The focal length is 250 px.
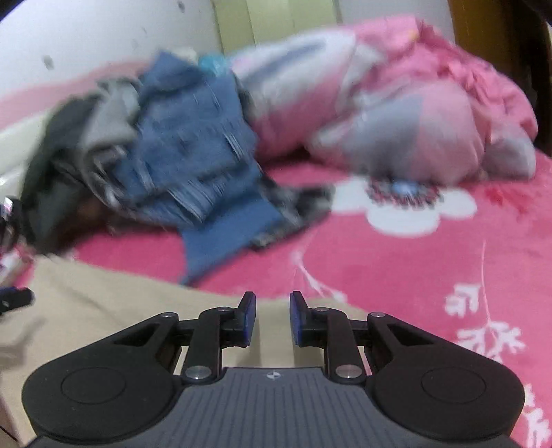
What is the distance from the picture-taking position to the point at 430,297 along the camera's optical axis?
18.9 centimetres

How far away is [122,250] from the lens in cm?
34.8

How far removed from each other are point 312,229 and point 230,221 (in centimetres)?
11.2

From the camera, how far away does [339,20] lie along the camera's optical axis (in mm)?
1531

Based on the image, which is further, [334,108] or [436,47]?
[436,47]

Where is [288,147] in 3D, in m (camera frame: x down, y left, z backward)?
(-0.182, -0.031, -0.506)

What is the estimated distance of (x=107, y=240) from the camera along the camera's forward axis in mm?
388

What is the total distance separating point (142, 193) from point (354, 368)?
372 mm

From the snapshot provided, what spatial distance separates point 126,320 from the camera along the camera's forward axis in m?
0.20

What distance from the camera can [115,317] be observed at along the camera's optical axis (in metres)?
0.20

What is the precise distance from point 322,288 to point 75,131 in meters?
0.48

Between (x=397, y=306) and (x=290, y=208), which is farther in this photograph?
(x=290, y=208)

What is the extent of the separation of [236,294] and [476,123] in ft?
1.45

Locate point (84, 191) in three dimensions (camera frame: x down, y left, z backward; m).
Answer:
(-0.079, 0.334, -0.360)

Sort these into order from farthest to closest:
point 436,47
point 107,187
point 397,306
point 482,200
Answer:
point 436,47 → point 107,187 → point 482,200 → point 397,306

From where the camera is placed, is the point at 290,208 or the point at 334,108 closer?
the point at 290,208

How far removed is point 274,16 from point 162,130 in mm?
2019

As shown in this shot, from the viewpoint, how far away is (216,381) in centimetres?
5.4

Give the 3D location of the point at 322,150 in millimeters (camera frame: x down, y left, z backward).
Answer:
(-164, -93, -465)

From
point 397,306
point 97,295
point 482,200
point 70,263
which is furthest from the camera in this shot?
point 482,200

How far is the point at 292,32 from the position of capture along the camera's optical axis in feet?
5.23

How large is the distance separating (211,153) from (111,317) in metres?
0.27

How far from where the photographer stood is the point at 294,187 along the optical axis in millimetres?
413
